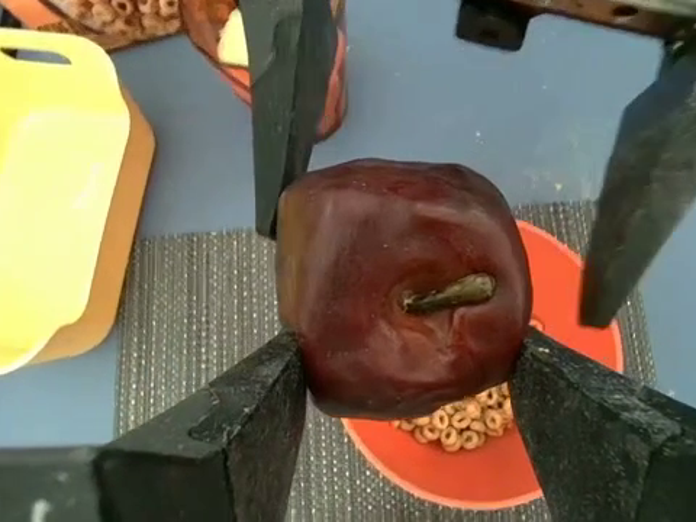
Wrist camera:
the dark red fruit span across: 5.0cm
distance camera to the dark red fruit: 8.9cm
